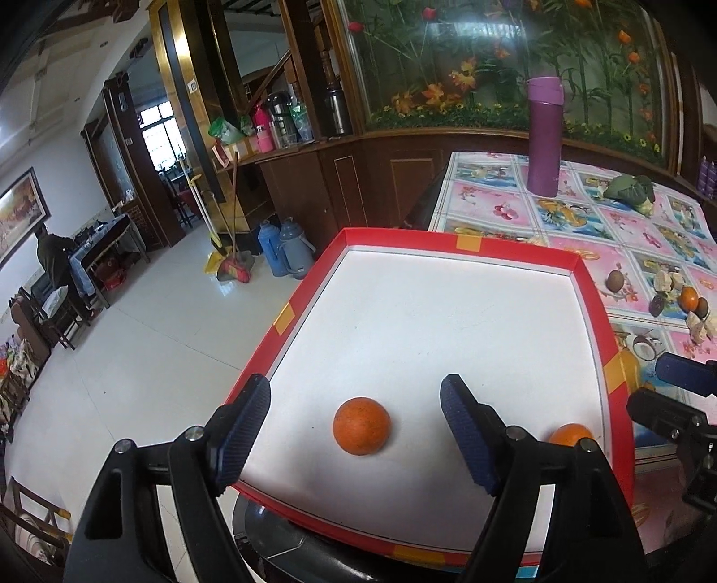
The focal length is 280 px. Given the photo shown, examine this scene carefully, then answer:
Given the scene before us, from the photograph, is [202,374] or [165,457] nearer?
[165,457]

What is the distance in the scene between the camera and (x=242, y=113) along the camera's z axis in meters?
1.55

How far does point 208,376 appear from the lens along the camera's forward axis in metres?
1.25

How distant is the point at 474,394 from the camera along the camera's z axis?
0.16 metres

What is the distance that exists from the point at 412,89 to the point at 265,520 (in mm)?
1539

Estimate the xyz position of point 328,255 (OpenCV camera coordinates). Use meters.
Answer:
(-0.027, -0.048, 0.271)

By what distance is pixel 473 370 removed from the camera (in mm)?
177

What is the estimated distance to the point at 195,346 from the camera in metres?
1.44

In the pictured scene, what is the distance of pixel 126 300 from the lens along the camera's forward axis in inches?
84.68

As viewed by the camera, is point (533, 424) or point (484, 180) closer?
point (533, 424)

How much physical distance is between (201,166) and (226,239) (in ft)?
2.11

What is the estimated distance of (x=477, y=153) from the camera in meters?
0.56

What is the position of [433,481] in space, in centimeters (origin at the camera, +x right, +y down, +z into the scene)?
(4.4, 10.1, 12.9)

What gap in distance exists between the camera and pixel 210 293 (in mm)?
1819

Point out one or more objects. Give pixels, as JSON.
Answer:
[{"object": "red tray", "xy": [596, 314]}]

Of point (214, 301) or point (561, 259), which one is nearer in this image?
point (561, 259)

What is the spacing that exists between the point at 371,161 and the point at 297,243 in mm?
618

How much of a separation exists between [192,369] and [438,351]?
1.51 metres
